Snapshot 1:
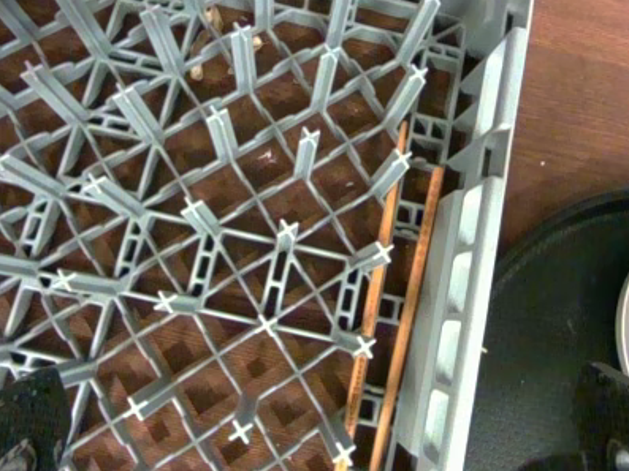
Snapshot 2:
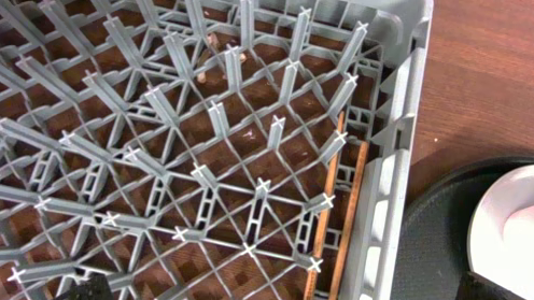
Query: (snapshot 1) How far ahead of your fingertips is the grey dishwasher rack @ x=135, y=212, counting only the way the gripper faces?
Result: Roughly 24.0 centimeters ahead of the tips.
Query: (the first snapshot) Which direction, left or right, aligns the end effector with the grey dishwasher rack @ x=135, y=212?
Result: Left, that's it.
